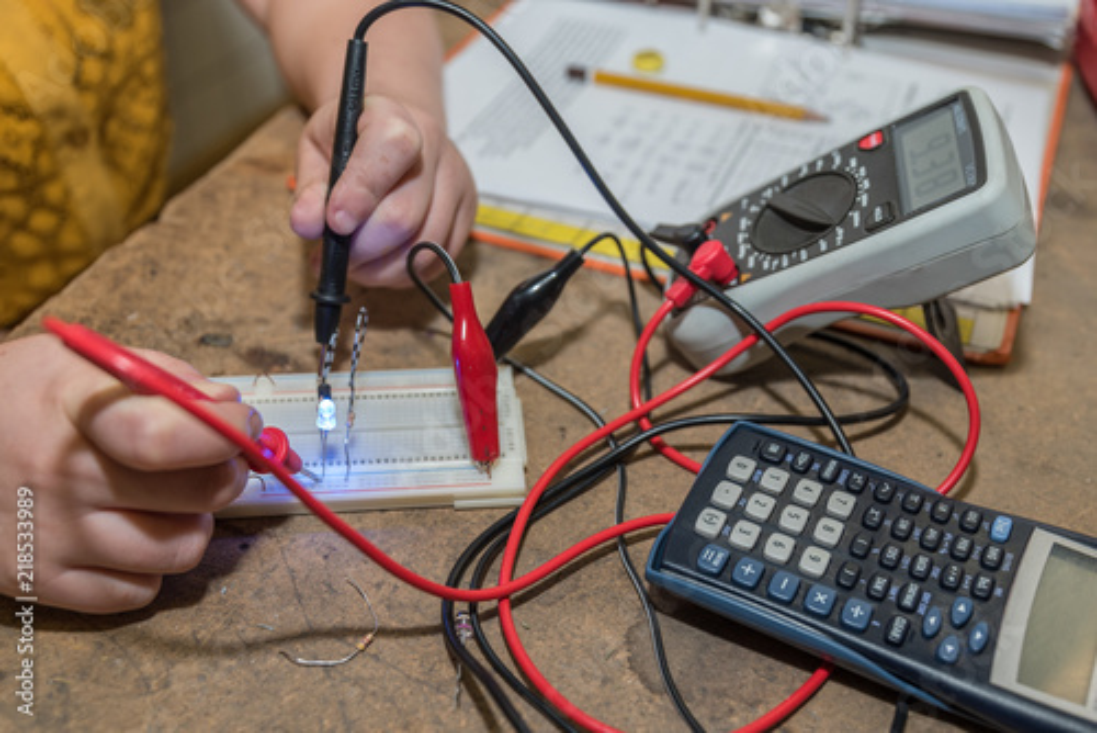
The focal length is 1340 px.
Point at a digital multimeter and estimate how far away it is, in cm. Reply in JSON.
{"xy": [869, 224], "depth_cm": 54.4}
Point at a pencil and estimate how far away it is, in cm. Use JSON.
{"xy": [696, 95], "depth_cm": 75.9}
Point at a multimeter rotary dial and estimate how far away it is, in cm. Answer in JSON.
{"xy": [804, 211], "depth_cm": 57.1}
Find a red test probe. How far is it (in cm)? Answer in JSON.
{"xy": [163, 385], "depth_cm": 41.8}
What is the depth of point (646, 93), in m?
0.772
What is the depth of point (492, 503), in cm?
53.3
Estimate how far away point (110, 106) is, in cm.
71.5
